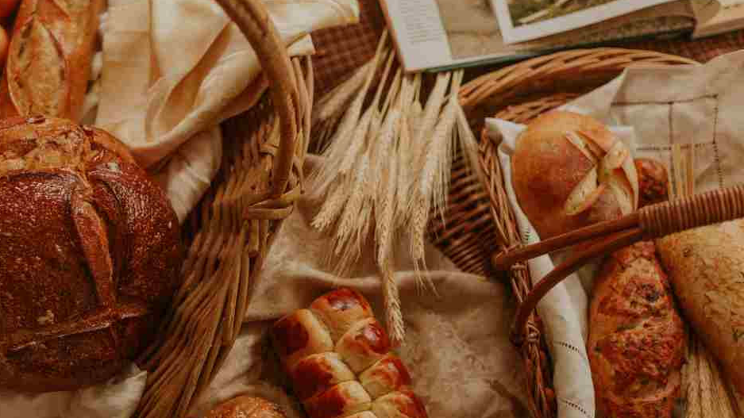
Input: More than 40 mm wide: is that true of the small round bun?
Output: Yes
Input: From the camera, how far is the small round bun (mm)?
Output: Approx. 1004 mm
